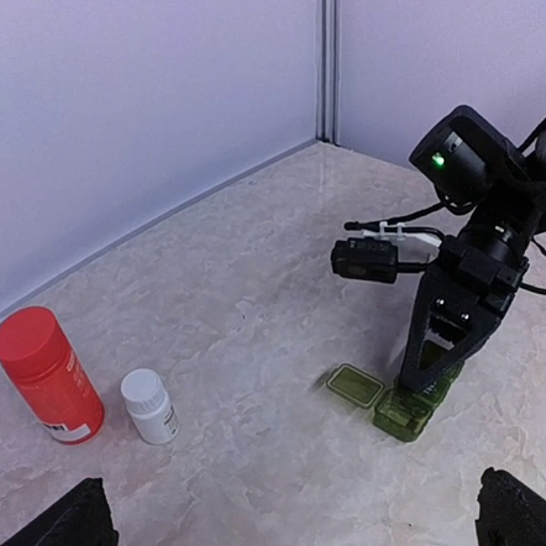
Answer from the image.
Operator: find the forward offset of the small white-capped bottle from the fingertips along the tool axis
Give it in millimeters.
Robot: 156mm.
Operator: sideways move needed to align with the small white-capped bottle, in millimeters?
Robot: 97mm left.
